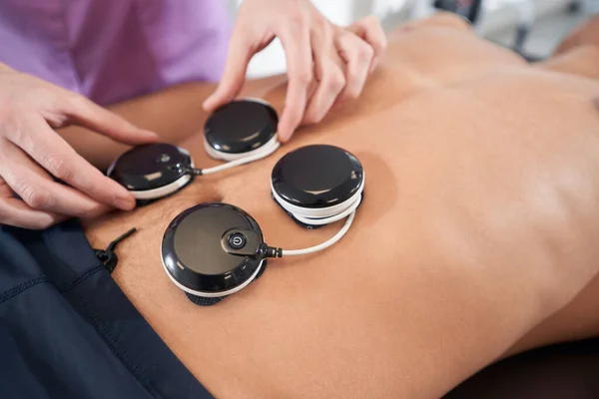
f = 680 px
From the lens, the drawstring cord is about 0.42 m away.
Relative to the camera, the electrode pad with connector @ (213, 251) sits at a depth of 0.39 m.
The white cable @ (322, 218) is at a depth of 0.42 m.
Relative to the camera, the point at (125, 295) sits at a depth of 0.40 m.
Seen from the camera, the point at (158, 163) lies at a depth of 0.45 m.
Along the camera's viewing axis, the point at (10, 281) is 0.38 m out.
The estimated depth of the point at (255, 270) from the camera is 0.40 m.
